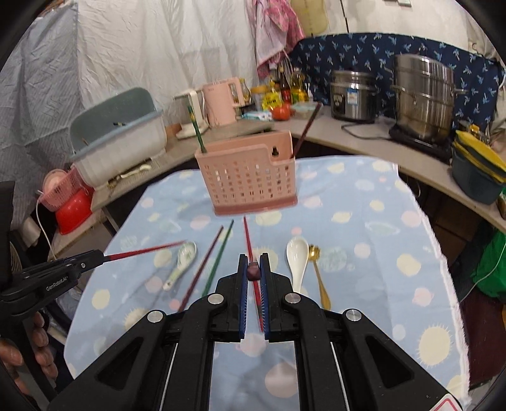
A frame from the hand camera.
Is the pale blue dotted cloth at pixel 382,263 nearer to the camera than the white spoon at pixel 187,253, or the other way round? The pale blue dotted cloth
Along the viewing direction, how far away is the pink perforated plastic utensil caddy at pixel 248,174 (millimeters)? About 373 mm
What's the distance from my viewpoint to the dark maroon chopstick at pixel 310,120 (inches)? About 12.4 in
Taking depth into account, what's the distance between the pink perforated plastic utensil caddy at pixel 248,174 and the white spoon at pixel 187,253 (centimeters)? About 19.4 cm
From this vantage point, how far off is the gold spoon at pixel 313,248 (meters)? About 0.312 m
